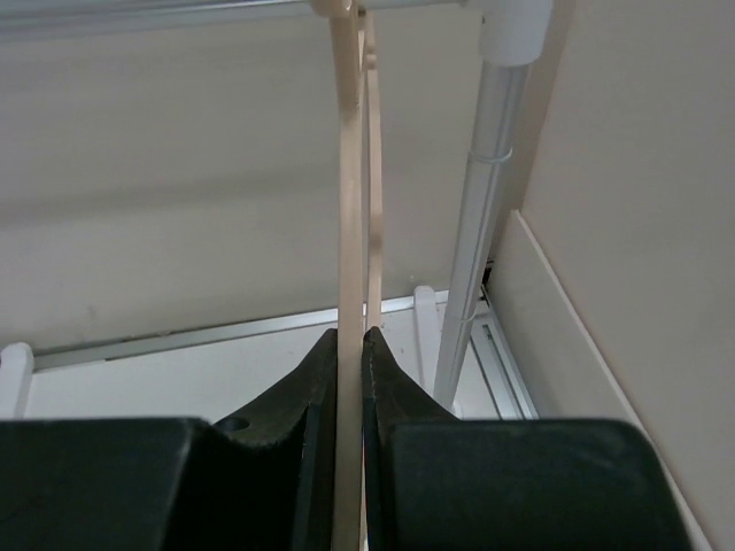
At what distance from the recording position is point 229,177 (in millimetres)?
472

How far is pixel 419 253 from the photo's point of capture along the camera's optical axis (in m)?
0.62

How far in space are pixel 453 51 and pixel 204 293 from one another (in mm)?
413

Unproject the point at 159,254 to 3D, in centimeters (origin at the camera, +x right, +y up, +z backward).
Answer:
(-24.7, 2.9, -53.1)

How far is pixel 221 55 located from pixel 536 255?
0.39m

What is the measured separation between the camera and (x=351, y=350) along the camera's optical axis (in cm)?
12.0

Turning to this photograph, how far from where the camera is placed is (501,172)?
0.24 meters

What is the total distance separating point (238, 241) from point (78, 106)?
0.21 meters

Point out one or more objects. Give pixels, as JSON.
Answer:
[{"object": "hanger", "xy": [345, 172]}]

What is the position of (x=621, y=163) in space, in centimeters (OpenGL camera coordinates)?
(20.3, 9.3, -36.3)

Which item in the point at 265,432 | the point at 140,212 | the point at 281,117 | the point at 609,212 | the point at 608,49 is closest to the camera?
the point at 265,432

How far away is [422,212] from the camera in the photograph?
0.56 meters

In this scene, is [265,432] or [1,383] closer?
[265,432]

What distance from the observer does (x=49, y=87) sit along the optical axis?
1.225ft

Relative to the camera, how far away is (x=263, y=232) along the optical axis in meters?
0.54

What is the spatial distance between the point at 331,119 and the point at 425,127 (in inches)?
3.93

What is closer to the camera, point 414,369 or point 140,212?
point 140,212

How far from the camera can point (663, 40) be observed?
0.993 feet
